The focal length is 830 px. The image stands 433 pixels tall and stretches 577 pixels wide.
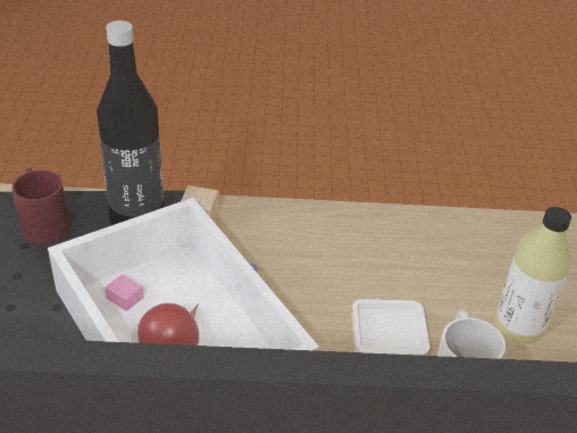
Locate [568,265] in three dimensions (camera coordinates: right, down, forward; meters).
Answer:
(0.329, 0.057, 0.970)

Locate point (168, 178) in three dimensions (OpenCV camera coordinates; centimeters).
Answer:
(-33.3, -10.4, 233.4)

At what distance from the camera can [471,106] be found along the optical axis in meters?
2.698

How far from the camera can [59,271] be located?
1.014 metres

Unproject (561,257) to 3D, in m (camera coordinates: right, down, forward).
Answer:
(0.318, 0.047, 0.962)

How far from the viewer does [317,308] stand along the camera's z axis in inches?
42.43

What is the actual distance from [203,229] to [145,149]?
12.5cm

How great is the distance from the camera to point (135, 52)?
9.310ft

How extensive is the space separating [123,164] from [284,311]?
0.965 ft

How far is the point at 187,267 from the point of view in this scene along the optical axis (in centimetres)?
111.8

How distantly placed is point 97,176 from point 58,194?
1.237 m

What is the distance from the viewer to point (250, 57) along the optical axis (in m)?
2.855

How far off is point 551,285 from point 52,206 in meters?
0.644

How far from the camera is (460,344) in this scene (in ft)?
3.235

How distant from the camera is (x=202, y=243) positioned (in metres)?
1.108

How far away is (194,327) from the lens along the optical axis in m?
0.953

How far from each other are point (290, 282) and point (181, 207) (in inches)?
6.89
